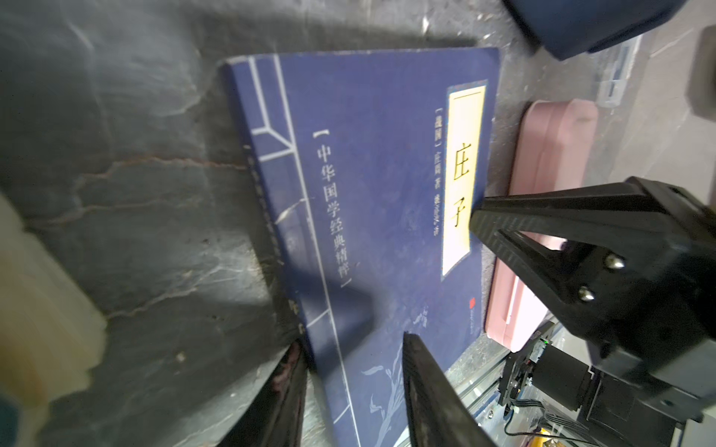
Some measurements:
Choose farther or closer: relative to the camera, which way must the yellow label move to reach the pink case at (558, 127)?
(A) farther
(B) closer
A
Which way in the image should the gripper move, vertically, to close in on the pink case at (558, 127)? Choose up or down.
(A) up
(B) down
A
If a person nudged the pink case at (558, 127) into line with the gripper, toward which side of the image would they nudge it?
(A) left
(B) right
A
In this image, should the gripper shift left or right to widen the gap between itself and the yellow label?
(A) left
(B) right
A
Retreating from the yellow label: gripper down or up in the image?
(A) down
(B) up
A
